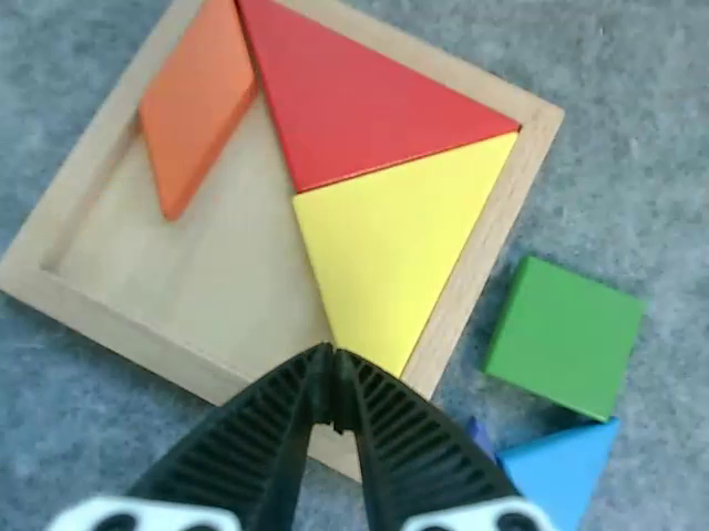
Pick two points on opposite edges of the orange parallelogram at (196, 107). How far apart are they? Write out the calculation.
Actual span ≈ 2.7 cm
Endpoints: (151, 79), (233, 130)
Span in pixels = √((233 − 151)² + (130 − 79)²) = 97 px
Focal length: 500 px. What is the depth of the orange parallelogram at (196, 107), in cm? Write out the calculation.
Distance = focal length × actual span ÷ span in pixels = 500 × 2.7 ÷ 97 = 13.9 cm
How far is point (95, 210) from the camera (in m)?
0.15
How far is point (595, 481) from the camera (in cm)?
13.3
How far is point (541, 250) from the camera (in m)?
0.15
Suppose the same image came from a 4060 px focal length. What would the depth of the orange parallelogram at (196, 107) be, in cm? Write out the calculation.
Distance = focal length × actual span ÷ span in pixels = 4060 × 2.7 ÷ 97 = 113.0 cm
